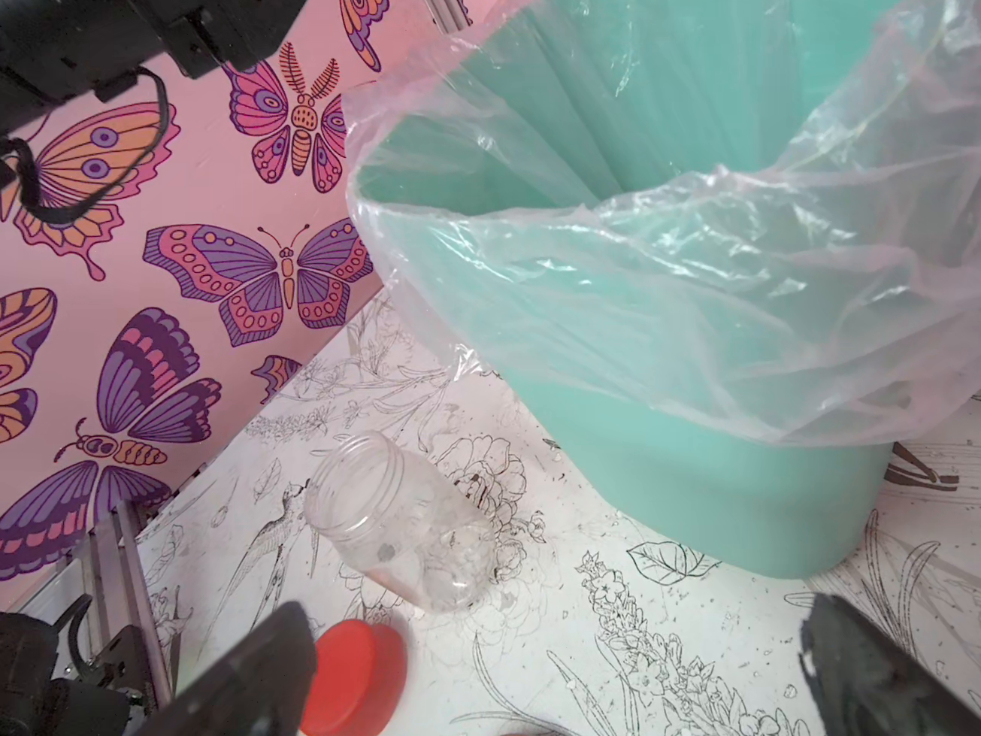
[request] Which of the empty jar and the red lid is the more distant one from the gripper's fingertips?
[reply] red lid
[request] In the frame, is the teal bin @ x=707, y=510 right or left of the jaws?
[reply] right
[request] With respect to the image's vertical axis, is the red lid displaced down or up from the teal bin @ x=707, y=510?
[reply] down
